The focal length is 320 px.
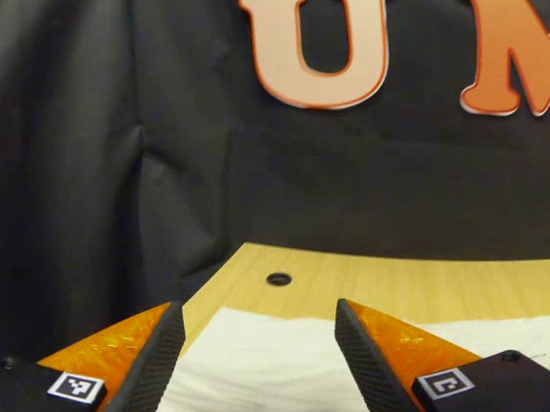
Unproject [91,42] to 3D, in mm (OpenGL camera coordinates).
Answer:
(-393, 387, -503)

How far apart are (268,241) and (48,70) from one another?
26.35 inches

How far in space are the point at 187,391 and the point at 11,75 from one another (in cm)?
64.4

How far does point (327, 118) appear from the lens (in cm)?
60.1

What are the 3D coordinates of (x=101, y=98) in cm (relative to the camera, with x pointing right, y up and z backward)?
(-38.0, 25.8, -57.5)

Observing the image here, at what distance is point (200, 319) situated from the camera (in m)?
0.459

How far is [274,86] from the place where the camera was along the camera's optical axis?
1.924 ft

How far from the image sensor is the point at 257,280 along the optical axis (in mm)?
574

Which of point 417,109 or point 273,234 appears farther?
point 273,234

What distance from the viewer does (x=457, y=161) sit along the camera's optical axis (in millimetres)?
560

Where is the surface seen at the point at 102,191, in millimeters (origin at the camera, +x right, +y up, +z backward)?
(-391, 29, -640)

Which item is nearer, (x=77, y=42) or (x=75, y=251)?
(x=77, y=42)

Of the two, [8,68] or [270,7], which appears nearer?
[8,68]

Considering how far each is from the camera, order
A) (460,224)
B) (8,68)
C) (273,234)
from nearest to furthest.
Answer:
(8,68) < (460,224) < (273,234)

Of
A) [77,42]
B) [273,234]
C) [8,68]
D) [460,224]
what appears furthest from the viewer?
[273,234]

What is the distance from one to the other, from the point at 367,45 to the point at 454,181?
357mm

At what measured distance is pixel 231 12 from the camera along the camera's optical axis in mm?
542

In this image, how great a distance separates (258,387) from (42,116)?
2.088 ft

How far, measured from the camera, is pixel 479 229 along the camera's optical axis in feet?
1.988

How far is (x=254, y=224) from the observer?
2.526 feet

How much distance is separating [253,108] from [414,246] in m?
0.503

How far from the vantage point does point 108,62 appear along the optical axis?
55.8cm

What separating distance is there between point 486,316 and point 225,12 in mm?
837
